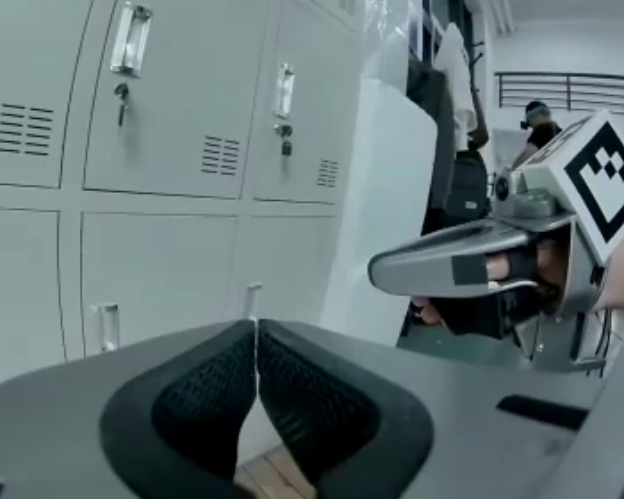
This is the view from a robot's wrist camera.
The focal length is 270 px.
Question: How far away does the lockers at (170, 61) sit from the point where this was shot in cm? No need to be exact.
Answer: 30cm

Question: What's the distance from my viewpoint to the spot at (457, 111) in cm? No need to be exact.
Answer: 122cm

Question: Compute the depth of the spot at (38, 89) in camera coordinates. Answer in cm. No need to be exact.
Answer: 19cm

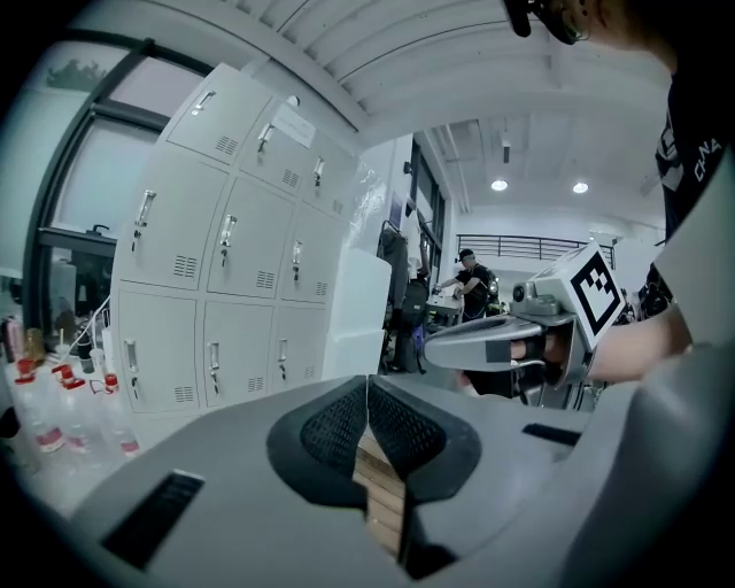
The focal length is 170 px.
Question: How far away does the spot at (387, 345) sit from the point where this was shot in cm? No need to be exact.
Answer: 197cm

Question: What's the distance from my viewpoint to the spot at (417, 173) in cm? No need to be exact.
Answer: 358cm

Question: Compute the depth of the spot at (281, 258) in camera coordinates. Answer in cm. No need to be exact.
Answer: 70cm

